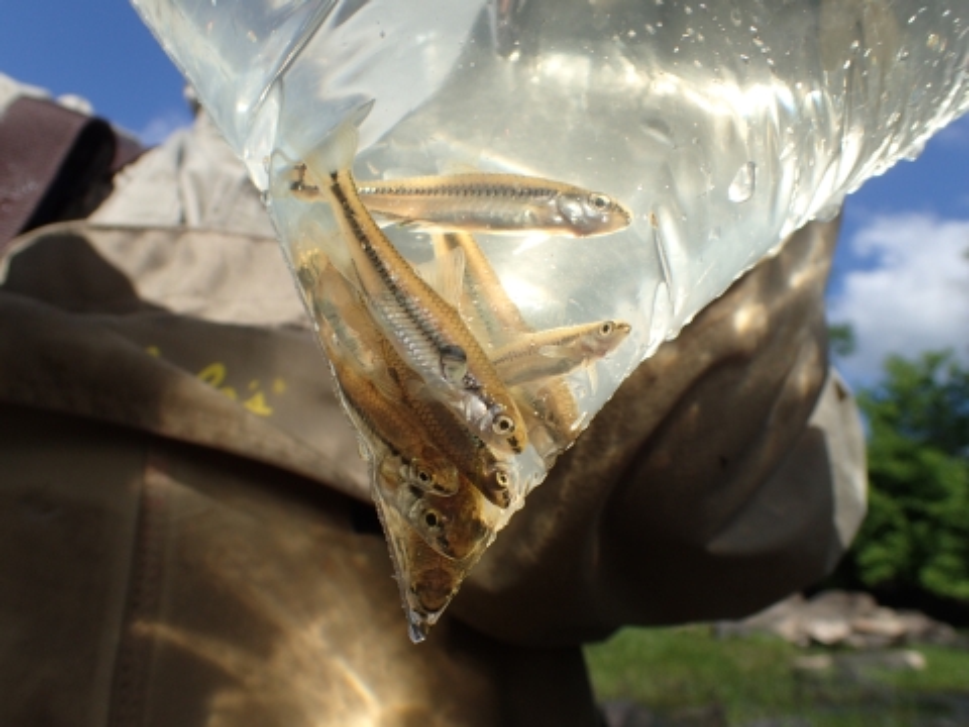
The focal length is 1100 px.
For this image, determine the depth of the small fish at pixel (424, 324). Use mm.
218 mm.
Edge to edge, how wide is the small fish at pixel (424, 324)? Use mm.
13 mm.
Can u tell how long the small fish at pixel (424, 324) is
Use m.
0.065 m.
